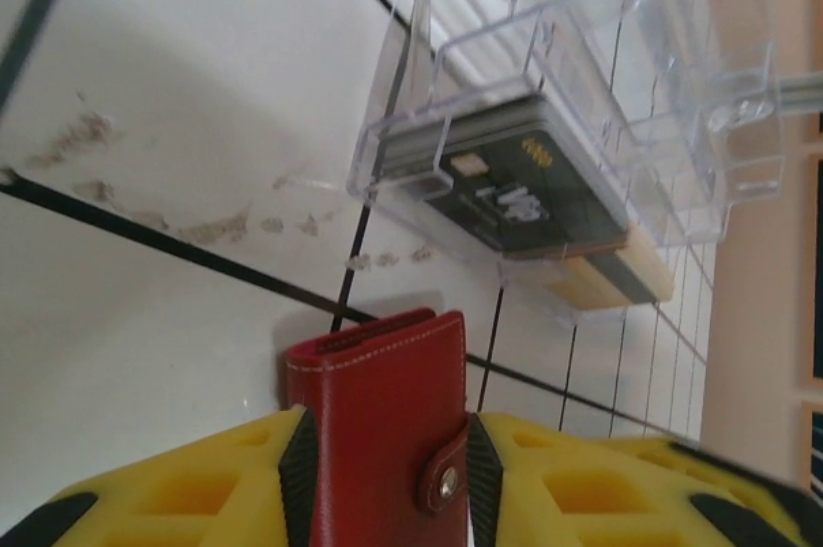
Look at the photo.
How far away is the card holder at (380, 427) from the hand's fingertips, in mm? 63 millimeters.
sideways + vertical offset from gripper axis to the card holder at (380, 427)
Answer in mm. Left 3 millimeters, down 44 millimeters.
